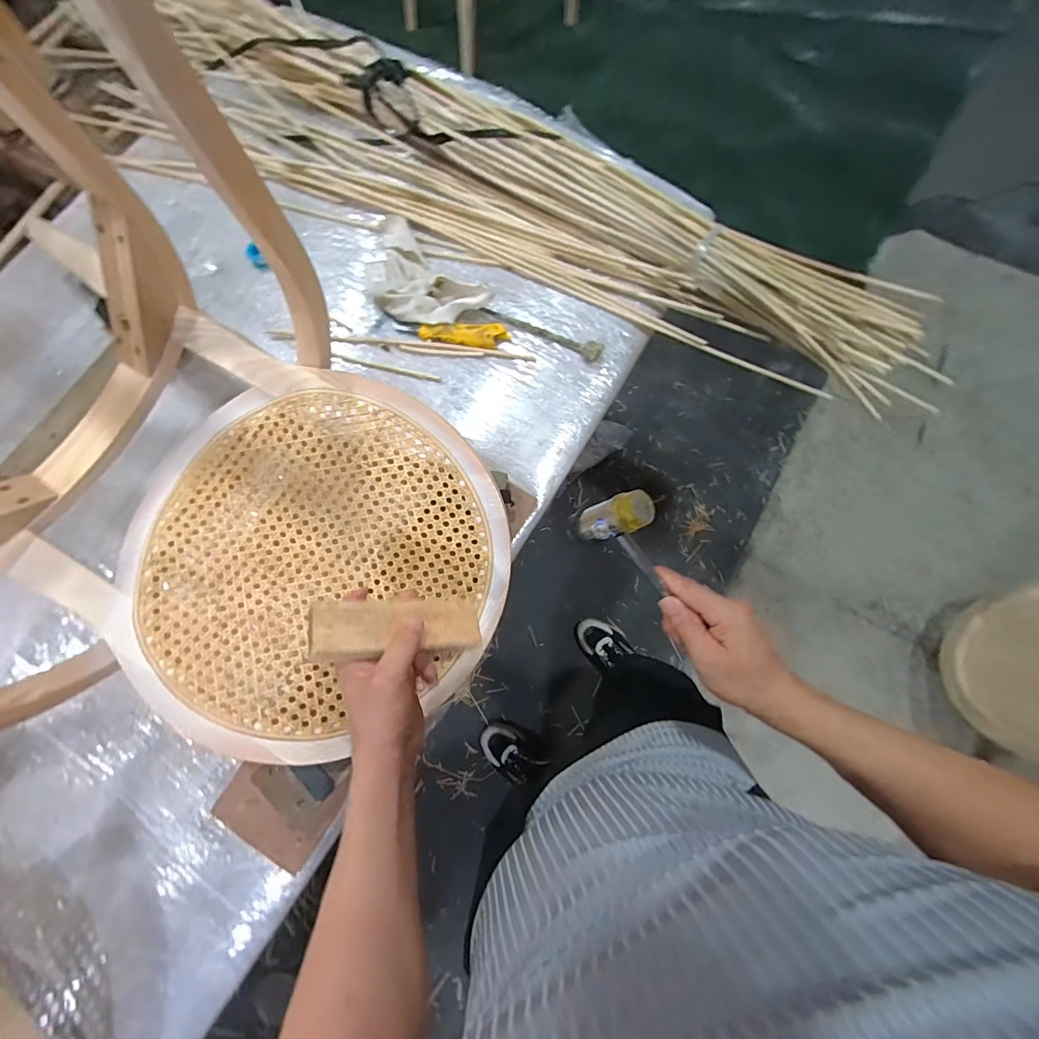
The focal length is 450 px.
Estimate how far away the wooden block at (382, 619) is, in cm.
44.0
